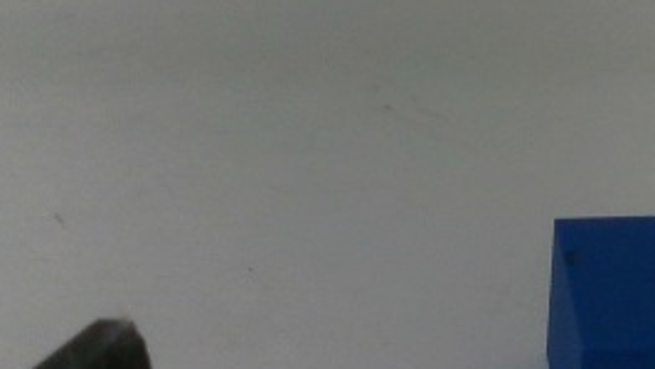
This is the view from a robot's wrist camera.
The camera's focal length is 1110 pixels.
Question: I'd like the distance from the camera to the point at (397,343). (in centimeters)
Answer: approx. 33.6 centimeters

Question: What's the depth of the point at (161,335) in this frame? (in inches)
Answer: approx. 13.6 inches

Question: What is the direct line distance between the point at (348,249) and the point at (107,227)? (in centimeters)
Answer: approx. 8.4 centimeters

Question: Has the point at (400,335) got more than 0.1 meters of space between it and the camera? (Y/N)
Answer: Y

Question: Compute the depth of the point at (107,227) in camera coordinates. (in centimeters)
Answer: approx. 39.1 centimeters

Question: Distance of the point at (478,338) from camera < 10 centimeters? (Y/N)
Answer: N

